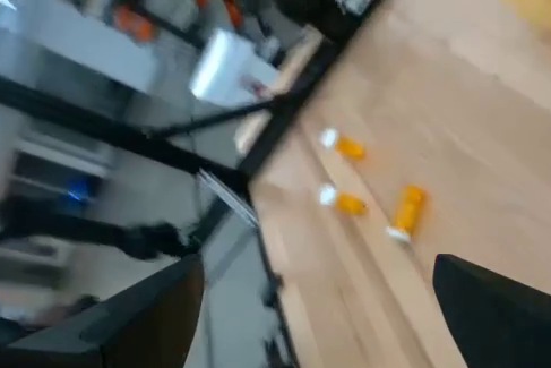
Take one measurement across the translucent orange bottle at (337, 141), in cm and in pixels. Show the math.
Real span ≈ 7.0 cm
Endpoints: (321, 134), (365, 153)
Span in pixels = sqrt((365 - 321)^2 + (153 - 134)^2) = 48 px
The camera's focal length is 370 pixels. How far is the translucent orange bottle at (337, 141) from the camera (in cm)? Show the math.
Distance = focal length * real span / span in pixels = 370 * 7.0 / 48 = 54.0 cm
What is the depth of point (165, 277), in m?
0.087
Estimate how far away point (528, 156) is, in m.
0.338
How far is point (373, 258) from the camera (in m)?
0.454
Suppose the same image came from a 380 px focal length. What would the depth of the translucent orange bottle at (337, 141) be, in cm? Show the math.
Distance = focal length * real span / span in pixels = 380 * 7.0 / 48 = 55.4 cm
